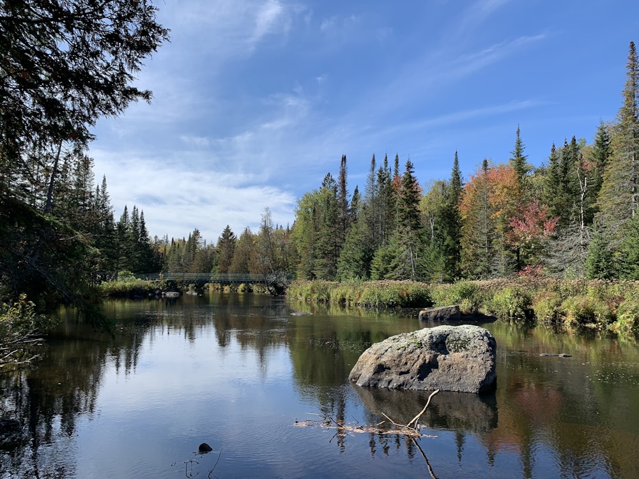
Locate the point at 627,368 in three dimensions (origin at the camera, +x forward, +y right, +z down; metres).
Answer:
(12.99, 9.52, 3.98)

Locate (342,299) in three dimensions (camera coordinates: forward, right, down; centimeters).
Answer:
(4144, 230, 589)

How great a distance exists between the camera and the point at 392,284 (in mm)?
37156

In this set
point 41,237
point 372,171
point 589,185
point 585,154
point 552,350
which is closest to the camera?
point 41,237

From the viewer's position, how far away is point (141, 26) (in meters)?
6.17

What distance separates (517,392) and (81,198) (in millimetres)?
30701

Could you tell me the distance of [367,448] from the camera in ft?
24.7

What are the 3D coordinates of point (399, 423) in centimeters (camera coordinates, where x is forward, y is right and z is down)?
(867, 165, 379)

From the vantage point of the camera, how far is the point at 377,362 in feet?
37.9

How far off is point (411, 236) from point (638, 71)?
75.8ft

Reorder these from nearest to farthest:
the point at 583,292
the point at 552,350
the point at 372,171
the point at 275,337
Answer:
the point at 552,350 → the point at 275,337 → the point at 583,292 → the point at 372,171

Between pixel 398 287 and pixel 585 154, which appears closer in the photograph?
pixel 398 287

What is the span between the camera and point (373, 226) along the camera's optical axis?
61.0 meters

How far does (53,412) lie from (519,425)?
32.8ft

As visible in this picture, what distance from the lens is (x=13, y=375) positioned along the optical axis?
1211 cm

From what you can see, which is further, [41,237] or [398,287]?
[398,287]

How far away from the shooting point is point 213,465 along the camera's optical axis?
692 cm

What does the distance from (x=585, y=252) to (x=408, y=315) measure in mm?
14101

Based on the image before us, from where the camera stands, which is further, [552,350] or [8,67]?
[552,350]

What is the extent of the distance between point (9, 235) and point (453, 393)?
32.9ft

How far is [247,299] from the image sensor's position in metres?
50.0

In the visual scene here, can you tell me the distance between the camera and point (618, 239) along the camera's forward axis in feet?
96.1

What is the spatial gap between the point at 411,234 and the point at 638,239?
21627mm
